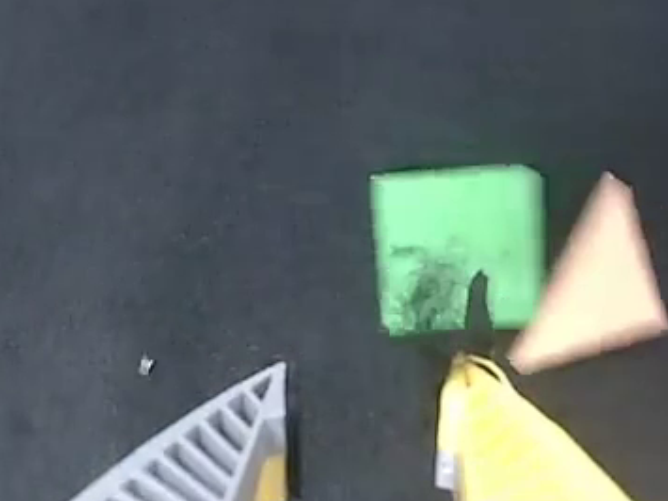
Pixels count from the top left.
Camera-to-surface at (x=192, y=347) range? In centimeters, please.
Looks like 20.1 centimeters.
Where along the depth axis is the surface at (x=241, y=17), counting from the camera? In centimeters, please.
Roughly 19.5 centimeters.
Range to the green square at (x=458, y=247)? In centimeters, please.
It's roughly 18.7 centimeters from the lens.
Along the viewing direction, how far away is the surface at (x=256, y=200)? In centimeters, please.
Around 19.8 centimeters.
In this picture, how far from the camera is the surface at (x=397, y=390)? In centimeters, please.
About 19.9 centimeters.
Camera distance of the surface at (x=475, y=98)? In centimeters, please.
Close to 19.3 centimeters.
How far from the camera would you say the surface at (x=563, y=123) is? In centimeters, please.
About 19.2 centimeters.
Estimate depth: the surface at (x=482, y=96). In centimeters, please.
19.3 centimeters, roughly.
